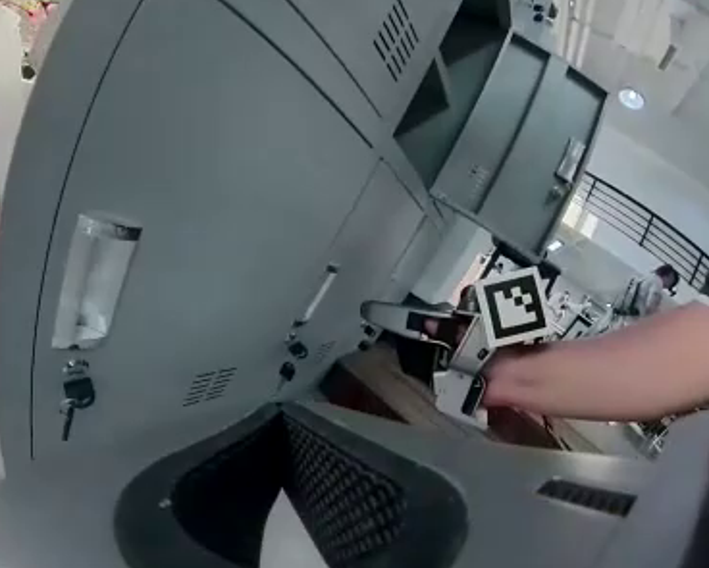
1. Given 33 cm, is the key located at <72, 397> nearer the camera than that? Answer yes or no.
yes
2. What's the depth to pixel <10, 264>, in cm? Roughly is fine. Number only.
9
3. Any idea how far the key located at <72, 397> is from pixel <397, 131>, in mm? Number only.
689
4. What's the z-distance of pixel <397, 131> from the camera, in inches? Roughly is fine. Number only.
24
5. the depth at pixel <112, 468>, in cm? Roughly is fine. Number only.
26
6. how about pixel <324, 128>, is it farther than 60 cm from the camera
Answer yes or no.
no
